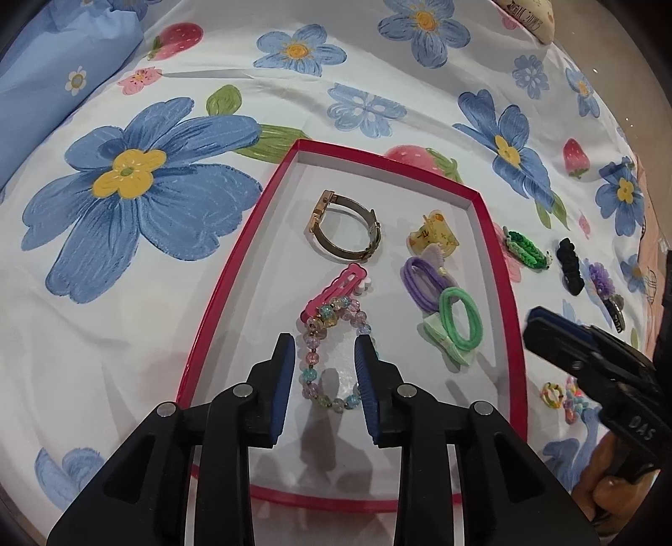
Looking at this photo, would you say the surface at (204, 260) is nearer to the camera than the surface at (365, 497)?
No.
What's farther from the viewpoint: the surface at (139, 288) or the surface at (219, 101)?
The surface at (219, 101).
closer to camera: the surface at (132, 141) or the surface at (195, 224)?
The surface at (195, 224).
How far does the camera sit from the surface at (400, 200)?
Around 24.6 cm.
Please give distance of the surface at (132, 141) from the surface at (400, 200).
Around 30.6 cm.
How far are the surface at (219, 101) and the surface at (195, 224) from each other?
Around 20.8 cm.
